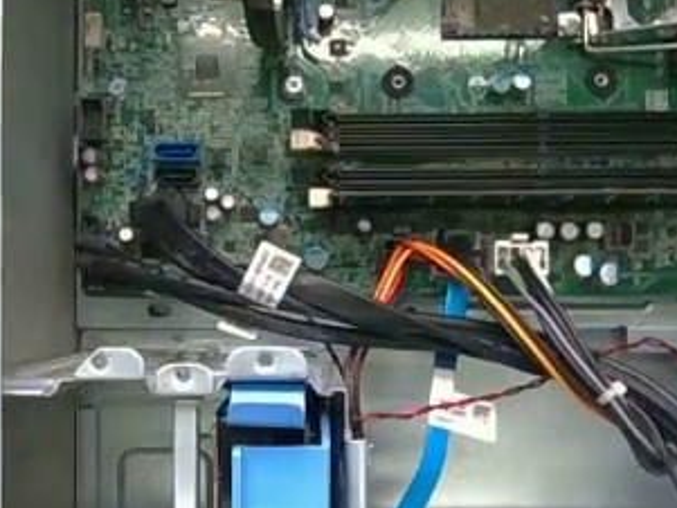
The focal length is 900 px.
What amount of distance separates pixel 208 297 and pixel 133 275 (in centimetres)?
2.7

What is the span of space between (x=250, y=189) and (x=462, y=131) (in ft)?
0.264

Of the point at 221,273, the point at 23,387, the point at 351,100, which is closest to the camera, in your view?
the point at 23,387

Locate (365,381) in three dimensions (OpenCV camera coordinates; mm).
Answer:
(10, 49, 349)

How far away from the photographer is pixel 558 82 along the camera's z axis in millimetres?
342

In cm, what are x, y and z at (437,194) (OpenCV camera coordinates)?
(3.5, -2.1, 32.2)

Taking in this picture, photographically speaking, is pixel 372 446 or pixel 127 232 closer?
pixel 127 232

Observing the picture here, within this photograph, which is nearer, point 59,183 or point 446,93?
point 59,183

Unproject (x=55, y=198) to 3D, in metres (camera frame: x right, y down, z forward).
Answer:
(-0.098, -0.019, 0.302)

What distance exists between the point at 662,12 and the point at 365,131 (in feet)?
0.390

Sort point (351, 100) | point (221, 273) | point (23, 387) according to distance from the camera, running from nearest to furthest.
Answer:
point (23, 387), point (221, 273), point (351, 100)

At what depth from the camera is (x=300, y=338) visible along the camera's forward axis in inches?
10.92

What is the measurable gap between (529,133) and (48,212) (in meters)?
0.173

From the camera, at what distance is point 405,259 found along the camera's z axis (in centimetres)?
30.6

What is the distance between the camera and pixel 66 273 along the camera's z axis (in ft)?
1.038

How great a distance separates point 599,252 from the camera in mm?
338

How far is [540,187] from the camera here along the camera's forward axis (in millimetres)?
325

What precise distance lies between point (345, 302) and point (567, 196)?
4.07 inches

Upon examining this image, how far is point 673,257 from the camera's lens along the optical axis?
1.120 ft

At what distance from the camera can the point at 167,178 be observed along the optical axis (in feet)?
1.083

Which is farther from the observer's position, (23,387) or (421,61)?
(421,61)

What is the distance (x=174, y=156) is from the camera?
0.330 metres

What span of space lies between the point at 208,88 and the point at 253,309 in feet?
0.339
